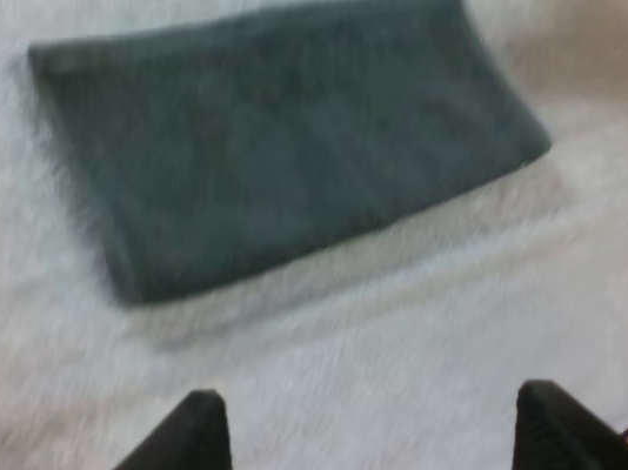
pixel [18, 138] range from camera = 35 centimeters
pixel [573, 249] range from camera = 48 centimeters
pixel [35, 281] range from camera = 33 centimeters
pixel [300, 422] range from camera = 36 centimeters
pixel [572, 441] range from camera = 9 centimeters
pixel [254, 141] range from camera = 40 centimeters
